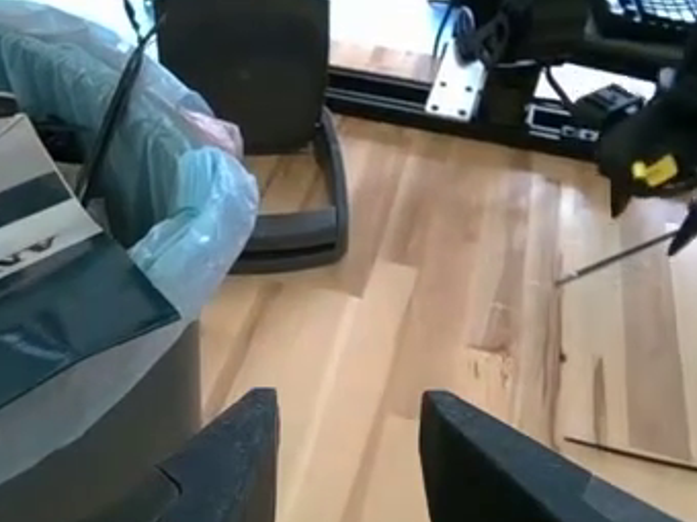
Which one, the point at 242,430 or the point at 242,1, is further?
the point at 242,1

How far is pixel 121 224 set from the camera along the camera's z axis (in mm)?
263

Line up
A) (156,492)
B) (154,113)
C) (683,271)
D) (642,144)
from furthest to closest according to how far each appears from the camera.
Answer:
(683,271) → (642,144) → (154,113) → (156,492)

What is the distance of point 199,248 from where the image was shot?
19.6cm

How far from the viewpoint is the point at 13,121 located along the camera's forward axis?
266 mm

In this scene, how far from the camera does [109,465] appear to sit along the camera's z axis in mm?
240

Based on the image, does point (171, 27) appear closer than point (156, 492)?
No

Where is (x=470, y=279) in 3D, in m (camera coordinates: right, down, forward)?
(0.108, 0.018, 0.610)

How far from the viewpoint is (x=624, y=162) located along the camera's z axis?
49.9 centimetres

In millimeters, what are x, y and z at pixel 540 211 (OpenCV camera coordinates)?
(189, -48, 686)

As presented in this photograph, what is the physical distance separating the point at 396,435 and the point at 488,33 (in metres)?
0.438

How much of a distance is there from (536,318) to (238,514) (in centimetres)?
54.2

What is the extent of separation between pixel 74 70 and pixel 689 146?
41.2 centimetres

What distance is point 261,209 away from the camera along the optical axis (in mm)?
656

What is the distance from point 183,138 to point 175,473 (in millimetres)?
183

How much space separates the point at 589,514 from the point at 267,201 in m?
0.614

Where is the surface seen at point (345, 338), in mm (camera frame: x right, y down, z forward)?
(-4, 65, 548)

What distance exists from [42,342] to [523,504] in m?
0.139

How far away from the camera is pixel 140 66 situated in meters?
0.261

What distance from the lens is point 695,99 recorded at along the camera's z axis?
48.2cm

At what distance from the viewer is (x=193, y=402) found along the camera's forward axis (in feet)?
0.950

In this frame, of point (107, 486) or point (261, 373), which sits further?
point (261, 373)

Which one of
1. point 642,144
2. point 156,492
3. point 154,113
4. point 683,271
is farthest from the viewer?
point 683,271
